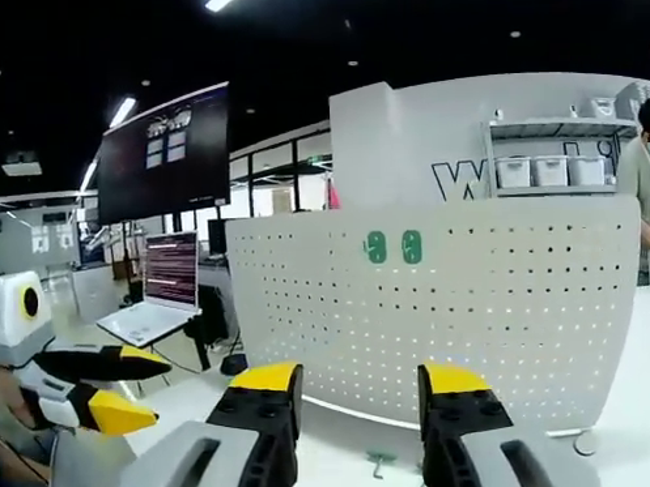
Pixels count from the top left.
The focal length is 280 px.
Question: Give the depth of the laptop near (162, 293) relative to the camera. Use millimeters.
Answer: 817 mm

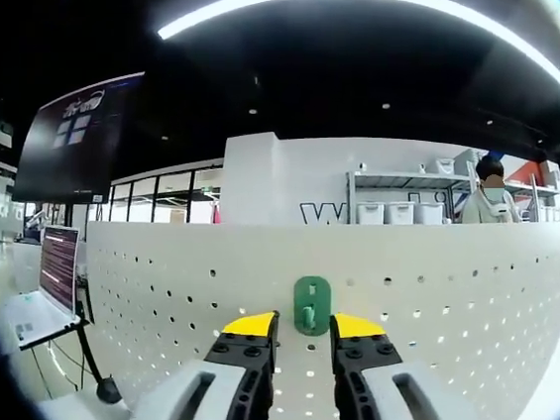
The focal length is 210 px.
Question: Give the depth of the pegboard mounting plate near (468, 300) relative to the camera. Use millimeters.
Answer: 97 mm

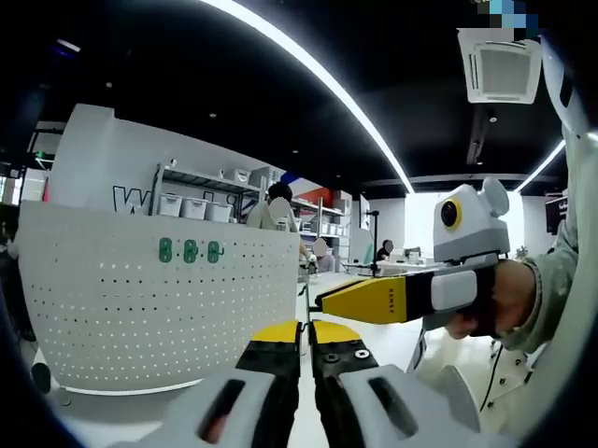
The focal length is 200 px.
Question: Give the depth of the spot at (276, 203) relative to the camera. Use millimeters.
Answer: 1681 mm

